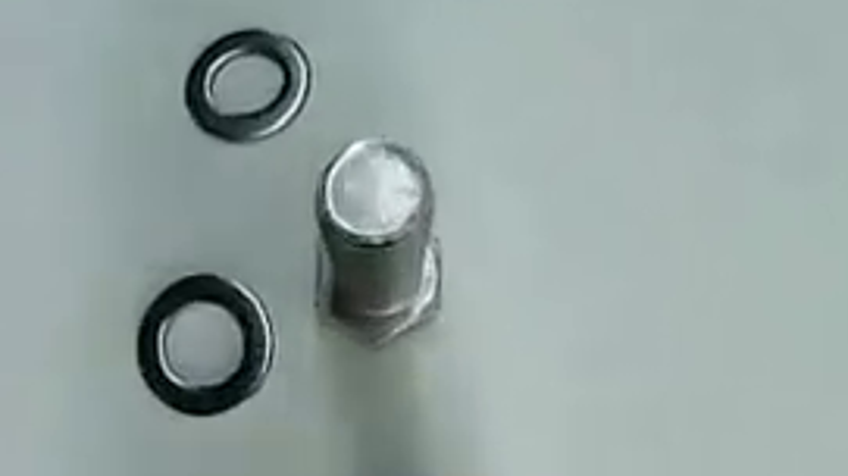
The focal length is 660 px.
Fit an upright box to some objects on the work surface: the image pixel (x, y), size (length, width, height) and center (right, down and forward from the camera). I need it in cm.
- silver metal bolt: [380, 280], [2.2, 2.2, 6.8], [-0.8, 0.7, 13.3] cm

